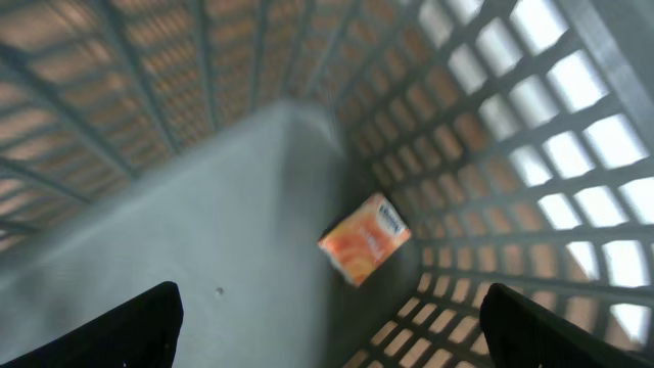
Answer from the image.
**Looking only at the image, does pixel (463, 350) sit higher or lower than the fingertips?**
lower

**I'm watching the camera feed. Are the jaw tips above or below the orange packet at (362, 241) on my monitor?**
below

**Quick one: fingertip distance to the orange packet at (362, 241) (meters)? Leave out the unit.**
0.21

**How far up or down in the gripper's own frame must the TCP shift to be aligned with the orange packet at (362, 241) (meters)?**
down 0.10

